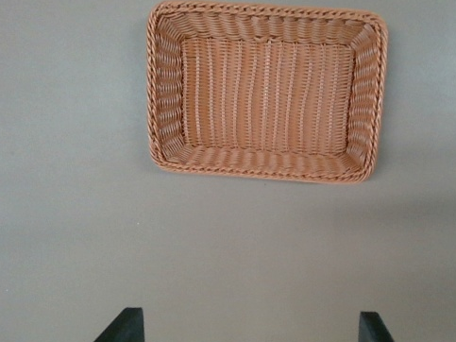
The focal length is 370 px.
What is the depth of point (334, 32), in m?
0.544
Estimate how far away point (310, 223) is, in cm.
63.5
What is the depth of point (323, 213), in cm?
63.1
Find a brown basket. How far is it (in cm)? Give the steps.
Location: (264, 90)
Edge pixels: (148, 84), (381, 98)
Apparent span = √((381 - 148)² + (98 - 84)²) = 233 px
Actual span ≈ 34.3 cm
Depth = focal length · actual span / apparent span = 370 · 34.3 / 233 = 54.5 cm
